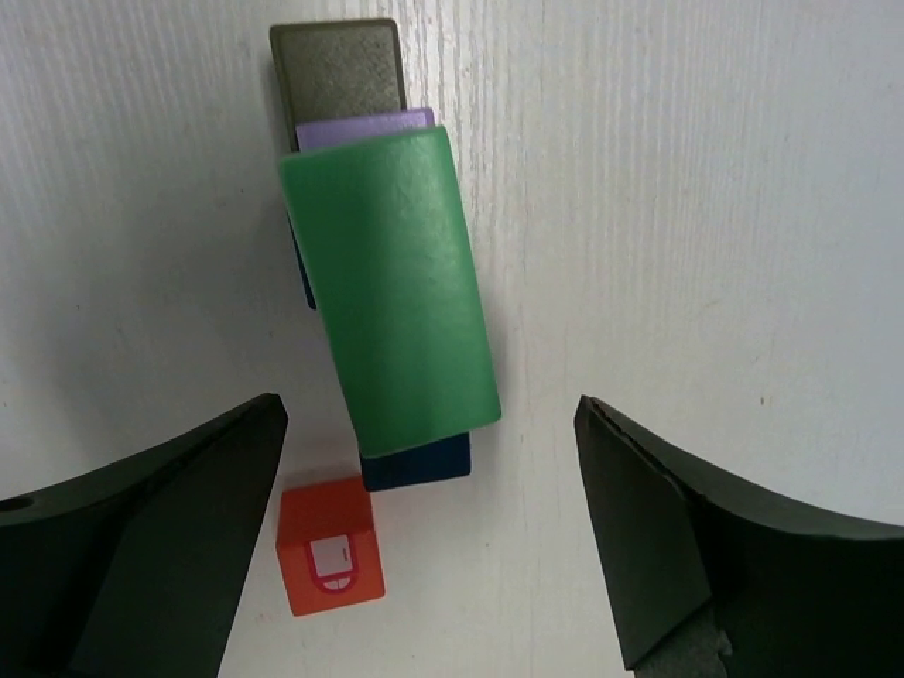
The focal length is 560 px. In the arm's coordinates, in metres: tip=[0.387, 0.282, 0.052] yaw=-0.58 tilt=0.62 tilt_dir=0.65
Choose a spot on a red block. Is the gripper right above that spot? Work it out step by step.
Red block: pixel (331, 543)
Going straight down, the gripper lands at: (407, 363)
Gap right in the image ≈ -0.028 m
Gap up in the image ≈ -0.046 m
Image right, in the arm's axes = (cos(yaw), sin(yaw)) = (cos(-0.58), sin(-0.58)) = (0.836, -0.548)
Image up, in the arm's axes = (-sin(yaw), cos(yaw)) = (0.548, 0.836)
Move = gap right * image right + gap up * image up = -0.028 * (0.836, -0.548) + (-0.046) * (0.548, 0.836) = (-0.049, -0.023) m
Target = tip + move = (0.387, 0.282) + (-0.049, -0.023) = (0.338, 0.259) m
Distance to move = sqrt((-0.049)^2 + (-0.023)^2) = 0.054 m
Lined up (within 0.02 m)? 0.054 >= 0.02, so no
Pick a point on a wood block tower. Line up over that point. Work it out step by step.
Wood block tower: pixel (372, 239)
Going straight down, the gripper lands at: (407, 363)
Gap right in the image ≈ -0.017 m
Gap up in the image ≈ 0.050 m
Image right, in the arm's axes = (cos(yaw), sin(yaw)) = (cos(-0.58), sin(-0.58)) = (0.836, -0.548)
Image up, in the arm's axes = (-sin(yaw), cos(yaw)) = (0.548, 0.836)
Move = gap right * image right + gap up * image up = -0.017 * (0.836, -0.548) + 0.050 * (0.548, 0.836) = (0.013, 0.051) m
Target = tip + move = (0.387, 0.282) + (0.013, 0.051) = (0.400, 0.333) m
Distance to move = sqrt(0.013^2 + 0.051^2) = 0.053 m
Lined up already (within 0.02 m)? 0.053 >= 0.02, so no
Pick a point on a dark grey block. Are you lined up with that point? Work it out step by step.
Dark grey block: pixel (336, 67)
Going straight down, the gripper lands at: (407, 363)
Gap right in the image ≈ -0.019 m
Gap up in the image ≈ 0.084 m
Image right, in the arm's axes = (cos(yaw), sin(yaw)) = (cos(-0.58), sin(-0.58)) = (0.836, -0.548)
Image up, in the arm's axes = (-sin(yaw), cos(yaw)) = (0.548, 0.836)
Move = gap right * image right + gap up * image up = -0.019 * (0.836, -0.548) + 0.084 * (0.548, 0.836) = (0.030, 0.081) m
Target = tip + move = (0.387, 0.282) + (0.030, 0.081) = (0.417, 0.363) m
Distance to move = sqrt(0.030^2 + 0.081^2) = 0.086 m
Lined up (within 0.02 m)? 0.086 >= 0.02, so no
